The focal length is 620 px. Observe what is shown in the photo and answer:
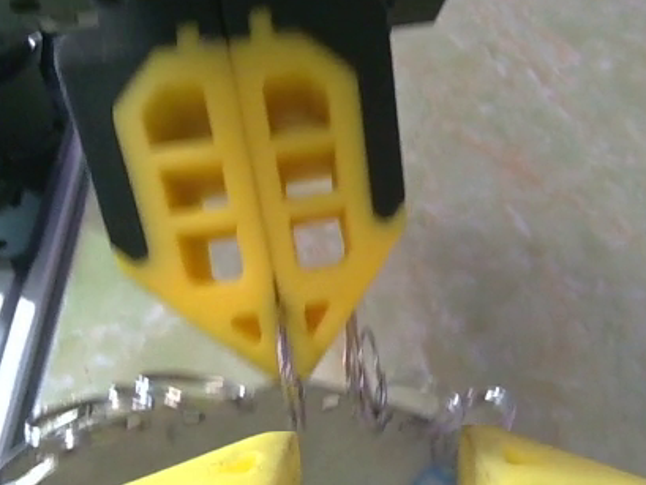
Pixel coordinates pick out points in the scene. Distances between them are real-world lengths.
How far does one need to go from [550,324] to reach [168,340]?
21.1 cm

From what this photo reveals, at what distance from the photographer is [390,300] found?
35.1cm

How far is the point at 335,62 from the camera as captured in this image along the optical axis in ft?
0.328

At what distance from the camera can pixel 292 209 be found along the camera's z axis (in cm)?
10.7

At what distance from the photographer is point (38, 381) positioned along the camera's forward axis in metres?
0.318

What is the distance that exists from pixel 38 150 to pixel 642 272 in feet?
1.259

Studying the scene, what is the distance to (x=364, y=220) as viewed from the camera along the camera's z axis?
0.109 m

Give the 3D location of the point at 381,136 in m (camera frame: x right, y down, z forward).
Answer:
(0.010, -0.018, 0.105)

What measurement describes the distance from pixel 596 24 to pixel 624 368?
1.136ft

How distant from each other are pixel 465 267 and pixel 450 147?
0.103 meters

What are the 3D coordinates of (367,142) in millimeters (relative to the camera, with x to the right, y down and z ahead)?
(8, -17, 105)

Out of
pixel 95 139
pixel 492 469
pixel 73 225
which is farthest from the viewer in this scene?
pixel 73 225

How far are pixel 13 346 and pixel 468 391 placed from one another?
23.6 centimetres

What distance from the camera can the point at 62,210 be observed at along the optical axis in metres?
0.381

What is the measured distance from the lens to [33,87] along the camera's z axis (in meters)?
0.370

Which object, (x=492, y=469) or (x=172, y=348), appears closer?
(x=492, y=469)

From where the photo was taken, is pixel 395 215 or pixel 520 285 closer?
pixel 395 215

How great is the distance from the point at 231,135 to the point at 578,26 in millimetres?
524

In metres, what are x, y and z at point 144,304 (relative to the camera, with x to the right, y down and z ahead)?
(-0.097, 0.033, 0.345)

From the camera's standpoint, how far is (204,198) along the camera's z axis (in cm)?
11.2

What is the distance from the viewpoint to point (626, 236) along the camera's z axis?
0.386 m

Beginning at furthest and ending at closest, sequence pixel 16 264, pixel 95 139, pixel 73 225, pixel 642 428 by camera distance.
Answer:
pixel 73 225 → pixel 16 264 → pixel 642 428 → pixel 95 139

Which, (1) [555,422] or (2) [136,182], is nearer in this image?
(2) [136,182]
